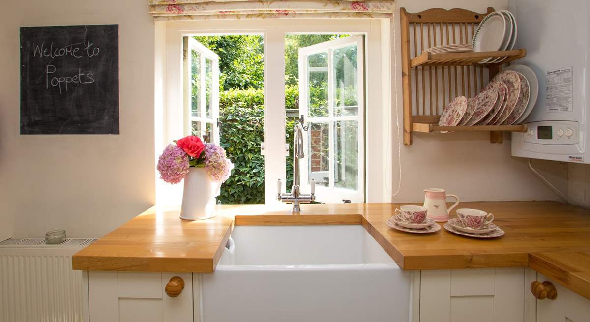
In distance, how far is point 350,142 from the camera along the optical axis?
6.48 ft

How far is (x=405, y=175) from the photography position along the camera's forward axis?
1734mm

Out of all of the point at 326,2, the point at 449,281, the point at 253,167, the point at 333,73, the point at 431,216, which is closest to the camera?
the point at 449,281

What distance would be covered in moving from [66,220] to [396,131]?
5.49ft

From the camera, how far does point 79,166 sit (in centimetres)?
174

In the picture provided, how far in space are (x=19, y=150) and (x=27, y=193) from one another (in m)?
0.21

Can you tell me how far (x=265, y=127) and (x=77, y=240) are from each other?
3.51 ft

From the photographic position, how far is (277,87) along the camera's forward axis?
1.87 m

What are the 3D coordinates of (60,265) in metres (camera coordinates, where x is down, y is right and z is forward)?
(0.48, -1.07, 1.63)

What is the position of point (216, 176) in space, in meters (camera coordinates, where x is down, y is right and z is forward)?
(0.06, -0.32, 1.43)

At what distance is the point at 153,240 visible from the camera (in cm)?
119

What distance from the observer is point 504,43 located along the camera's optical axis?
4.99ft

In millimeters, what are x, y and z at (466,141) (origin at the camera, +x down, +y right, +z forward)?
(-94, 844, 1751)

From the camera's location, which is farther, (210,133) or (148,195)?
(210,133)

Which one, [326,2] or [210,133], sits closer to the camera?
[326,2]

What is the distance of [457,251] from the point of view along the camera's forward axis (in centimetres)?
105

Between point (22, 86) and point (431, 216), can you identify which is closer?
point (431, 216)

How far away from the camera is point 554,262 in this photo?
3.12 feet

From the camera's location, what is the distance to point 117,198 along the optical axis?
1738 millimetres

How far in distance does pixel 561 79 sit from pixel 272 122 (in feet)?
4.14

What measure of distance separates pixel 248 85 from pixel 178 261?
4160 millimetres

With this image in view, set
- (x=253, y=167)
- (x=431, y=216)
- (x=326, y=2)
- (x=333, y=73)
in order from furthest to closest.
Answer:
(x=253, y=167), (x=333, y=73), (x=326, y=2), (x=431, y=216)

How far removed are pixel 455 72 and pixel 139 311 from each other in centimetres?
164
